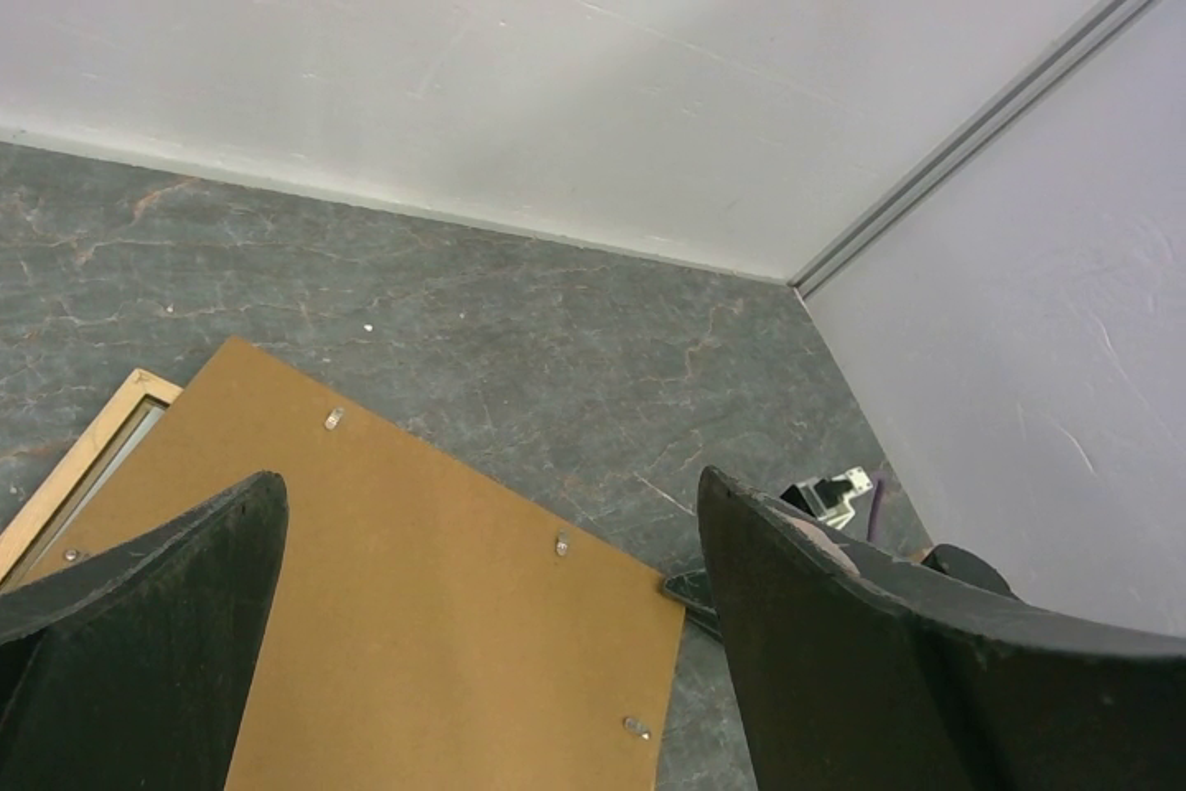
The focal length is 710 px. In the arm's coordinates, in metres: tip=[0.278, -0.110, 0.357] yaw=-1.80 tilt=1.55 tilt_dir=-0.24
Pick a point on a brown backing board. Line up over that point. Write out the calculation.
Brown backing board: pixel (465, 655)
Where the gripper would land: (236, 778)
Offset right in the image ≈ 0.128 m
Offset up in the image ≈ 0.079 m
Image right, in the arm's axes = (cos(yaw), sin(yaw)) = (cos(-1.80), sin(-1.80)) = (-0.227, -0.974)
Image up, in the arm's axes = (-sin(yaw), cos(yaw)) = (0.974, -0.227)
Move = offset right * image right + offset up * image up = 0.128 * (-0.227, -0.974) + 0.079 * (0.974, -0.227) = (0.048, -0.143) m
Goal = tip + move = (0.278, -0.110) + (0.048, -0.143) = (0.326, -0.253) m
Distance to move = sqrt(0.048^2 + (-0.143)^2) = 0.151 m
Lined up before the move (within 0.02 m)? 0.151 >= 0.02, so no
